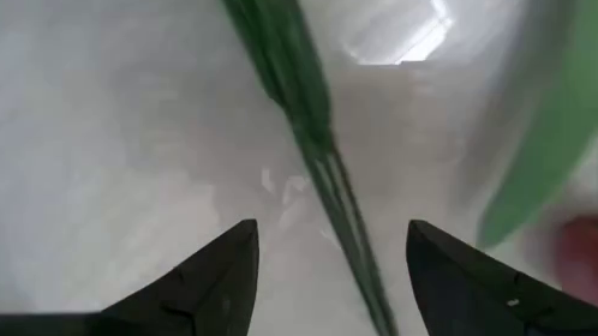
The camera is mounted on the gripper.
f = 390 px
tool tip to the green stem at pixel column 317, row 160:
0.02m
